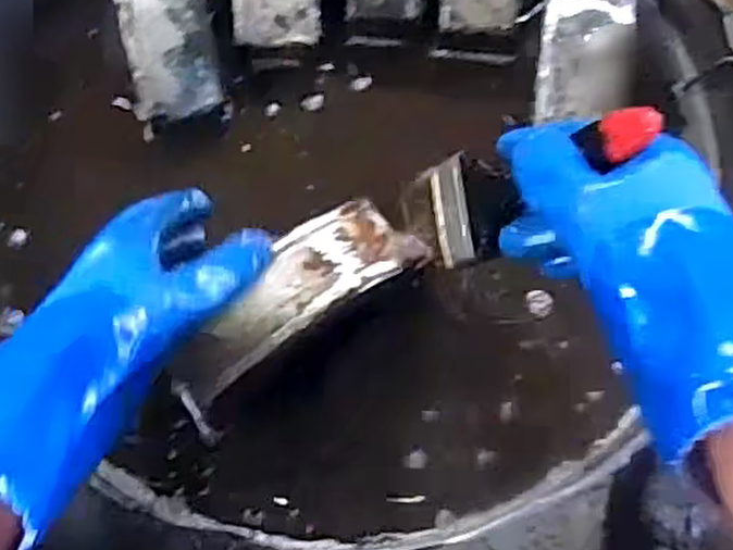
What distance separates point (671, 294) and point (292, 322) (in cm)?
22.7

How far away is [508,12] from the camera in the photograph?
0.611 metres

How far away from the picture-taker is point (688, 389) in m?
0.324

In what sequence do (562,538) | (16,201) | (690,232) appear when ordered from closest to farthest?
(690,232)
(16,201)
(562,538)

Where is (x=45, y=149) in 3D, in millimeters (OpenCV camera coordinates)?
(-243, -95, 604)

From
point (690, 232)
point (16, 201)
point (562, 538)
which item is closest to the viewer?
point (690, 232)

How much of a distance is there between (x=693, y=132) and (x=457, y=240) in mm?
254

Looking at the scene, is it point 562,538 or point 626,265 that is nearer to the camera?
point 626,265

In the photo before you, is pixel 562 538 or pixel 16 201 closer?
pixel 16 201

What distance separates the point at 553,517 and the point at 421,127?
433 millimetres

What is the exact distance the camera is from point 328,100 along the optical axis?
0.622 m

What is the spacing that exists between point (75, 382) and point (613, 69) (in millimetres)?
423

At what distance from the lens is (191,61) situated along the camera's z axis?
57.9 cm

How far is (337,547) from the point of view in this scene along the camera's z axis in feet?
1.690

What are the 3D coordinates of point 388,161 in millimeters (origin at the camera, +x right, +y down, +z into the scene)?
(16, -86, 615)

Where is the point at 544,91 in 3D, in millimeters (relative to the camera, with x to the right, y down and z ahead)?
(124, -129, 575)

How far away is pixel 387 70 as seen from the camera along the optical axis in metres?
0.637

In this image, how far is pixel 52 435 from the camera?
339 mm

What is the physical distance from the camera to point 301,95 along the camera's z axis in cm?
62.4

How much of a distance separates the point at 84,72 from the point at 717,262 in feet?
1.562

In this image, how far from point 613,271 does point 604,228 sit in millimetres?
21

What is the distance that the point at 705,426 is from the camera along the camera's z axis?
1.032ft
